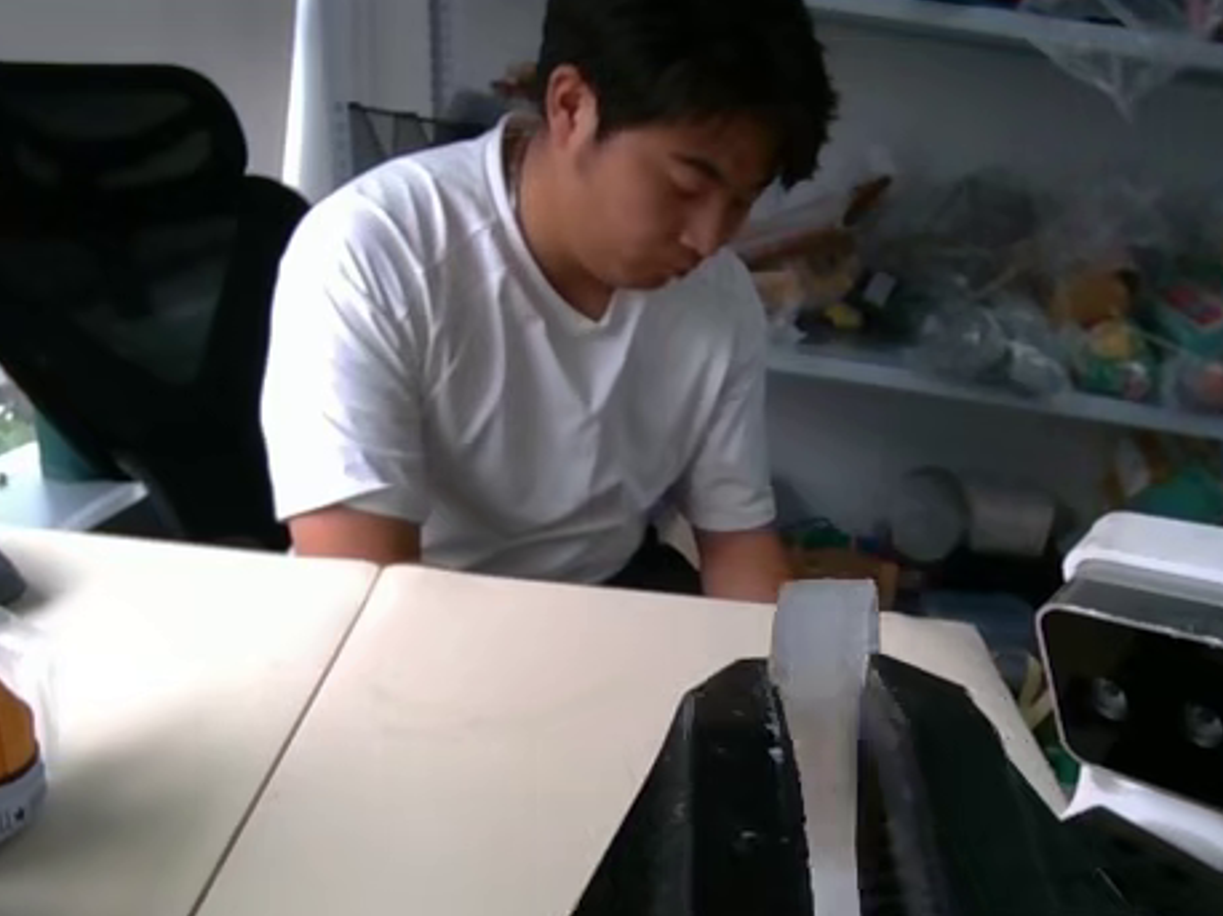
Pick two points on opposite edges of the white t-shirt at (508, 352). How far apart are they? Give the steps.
True size ≈ 43.9 cm
Edges: (274, 324), (762, 383)
Apparent size = √((762 - 274)² + (383 - 324)²) = 492 px
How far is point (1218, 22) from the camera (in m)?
1.287
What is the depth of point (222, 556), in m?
0.643
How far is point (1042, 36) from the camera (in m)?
1.240
